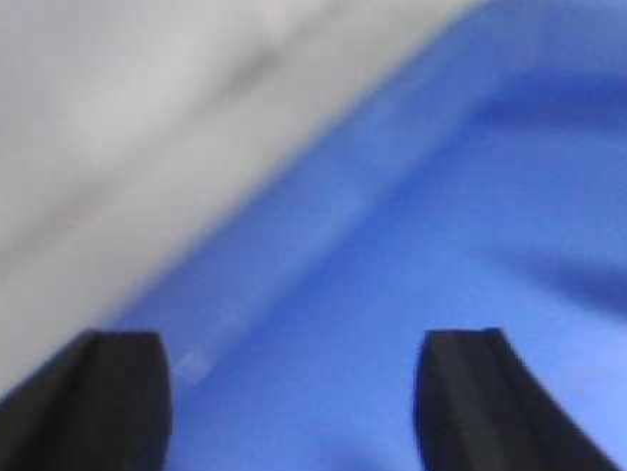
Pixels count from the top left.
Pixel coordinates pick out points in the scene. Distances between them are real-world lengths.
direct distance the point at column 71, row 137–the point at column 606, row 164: 0.270m
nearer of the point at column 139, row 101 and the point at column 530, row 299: The point at column 530, row 299
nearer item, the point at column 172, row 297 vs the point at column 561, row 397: The point at column 561, row 397
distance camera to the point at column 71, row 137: 0.384m
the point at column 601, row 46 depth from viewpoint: 0.297m
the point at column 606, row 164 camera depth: 0.269m
